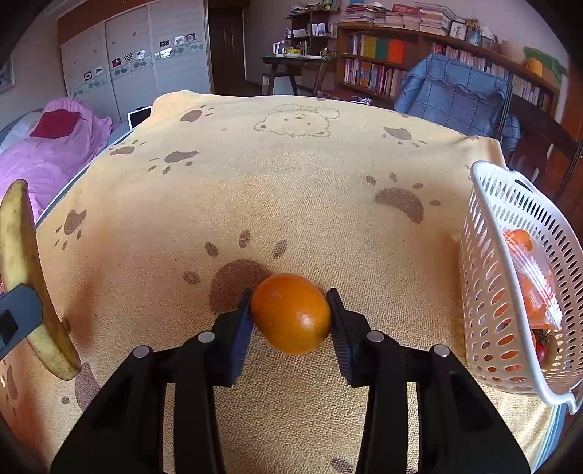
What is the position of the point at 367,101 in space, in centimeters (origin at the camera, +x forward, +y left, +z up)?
(114.1, -48.5, 84.8)

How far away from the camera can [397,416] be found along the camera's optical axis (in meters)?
0.04

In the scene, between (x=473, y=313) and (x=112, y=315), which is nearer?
(x=473, y=313)

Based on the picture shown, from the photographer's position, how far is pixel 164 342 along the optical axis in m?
0.11

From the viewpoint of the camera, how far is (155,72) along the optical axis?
2128mm

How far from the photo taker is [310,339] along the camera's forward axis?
0.301 ft

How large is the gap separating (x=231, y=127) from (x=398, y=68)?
1.45 metres

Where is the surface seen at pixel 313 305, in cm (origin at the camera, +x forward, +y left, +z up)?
(9.4, -1.0, -2.9)

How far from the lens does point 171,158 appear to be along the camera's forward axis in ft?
0.74

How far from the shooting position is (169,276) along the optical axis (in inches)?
5.39

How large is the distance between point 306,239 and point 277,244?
0.065ft

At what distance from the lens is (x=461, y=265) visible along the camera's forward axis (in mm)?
125

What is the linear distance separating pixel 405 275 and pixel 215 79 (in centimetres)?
422.7

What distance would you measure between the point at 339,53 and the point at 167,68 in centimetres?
251.9

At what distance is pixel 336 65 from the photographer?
1.43m

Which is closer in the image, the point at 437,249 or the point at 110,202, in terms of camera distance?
the point at 437,249

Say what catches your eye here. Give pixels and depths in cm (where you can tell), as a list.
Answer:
- white plastic basket [485, 255]
- bench [292, 190]: 18.4 cm

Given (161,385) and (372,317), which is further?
(372,317)
